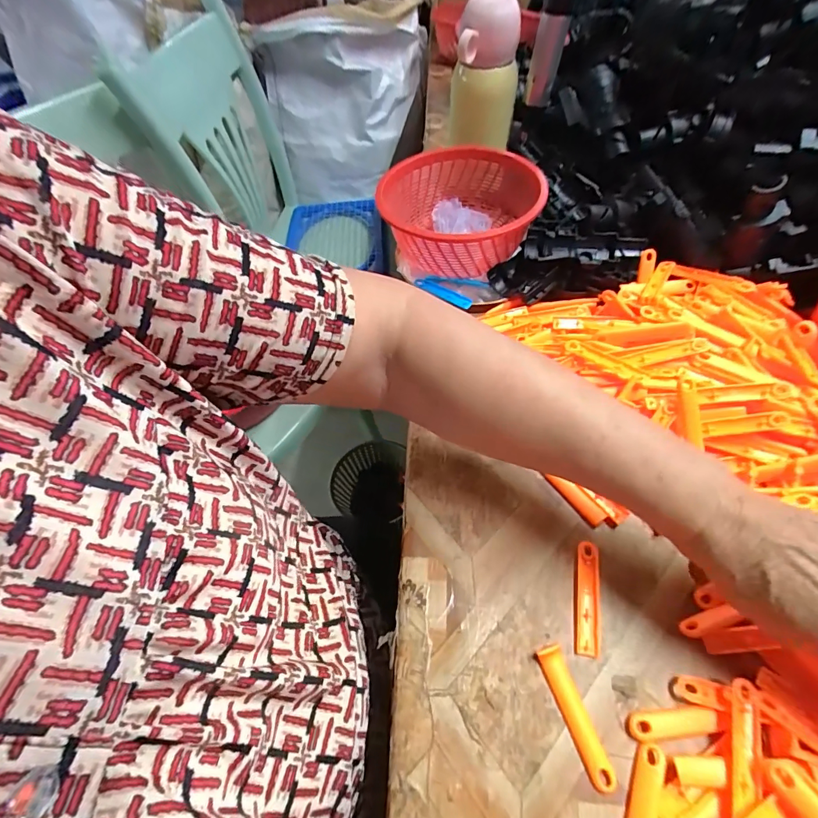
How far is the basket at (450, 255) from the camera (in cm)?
47.6
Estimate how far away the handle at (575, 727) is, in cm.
25.8
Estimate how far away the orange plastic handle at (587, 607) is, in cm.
29.5
